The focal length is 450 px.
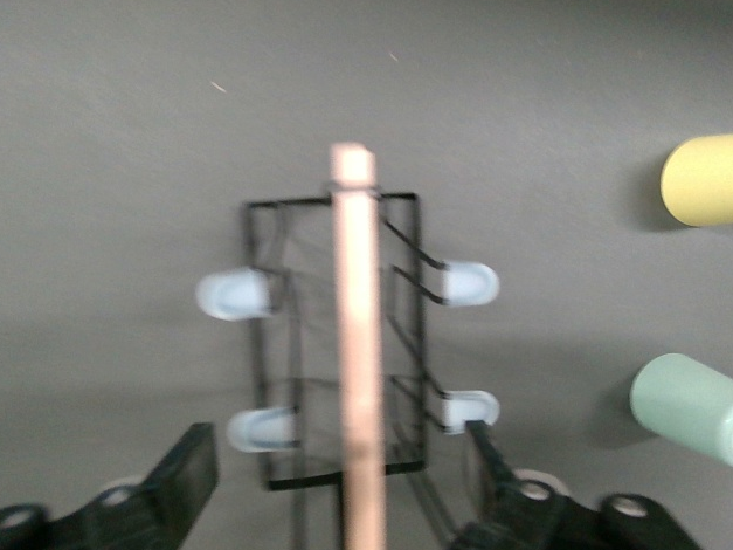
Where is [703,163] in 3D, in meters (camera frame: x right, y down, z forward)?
(0.261, -0.086, 0.347)

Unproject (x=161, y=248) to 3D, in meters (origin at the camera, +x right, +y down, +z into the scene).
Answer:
(-0.153, -0.020, 0.340)

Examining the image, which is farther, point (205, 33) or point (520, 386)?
point (520, 386)

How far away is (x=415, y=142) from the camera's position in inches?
13.94

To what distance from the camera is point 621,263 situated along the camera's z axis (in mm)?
386

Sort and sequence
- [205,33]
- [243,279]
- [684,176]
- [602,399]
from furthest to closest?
[602,399] → [684,176] → [205,33] → [243,279]

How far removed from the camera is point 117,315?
1.119 feet

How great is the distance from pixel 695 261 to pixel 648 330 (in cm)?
7.3

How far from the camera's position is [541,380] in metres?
0.389

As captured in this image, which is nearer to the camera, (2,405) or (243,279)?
(243,279)

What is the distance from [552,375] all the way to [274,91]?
1.063 ft

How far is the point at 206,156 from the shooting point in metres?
0.337

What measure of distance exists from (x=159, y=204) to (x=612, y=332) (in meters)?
0.386

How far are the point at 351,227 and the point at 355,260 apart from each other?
0.049ft

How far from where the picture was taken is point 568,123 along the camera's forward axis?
1.205 ft

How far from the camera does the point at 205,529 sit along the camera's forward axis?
0.366m

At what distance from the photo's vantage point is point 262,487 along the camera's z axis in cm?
36.9

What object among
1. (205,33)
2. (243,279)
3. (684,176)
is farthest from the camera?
(684,176)

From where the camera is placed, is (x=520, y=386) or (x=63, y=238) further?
(x=520, y=386)

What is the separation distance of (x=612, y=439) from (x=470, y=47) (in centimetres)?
35.8

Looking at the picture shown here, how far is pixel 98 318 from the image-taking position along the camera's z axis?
340mm

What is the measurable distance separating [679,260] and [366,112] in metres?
0.299

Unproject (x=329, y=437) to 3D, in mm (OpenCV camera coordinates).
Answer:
(-31, 133, 369)
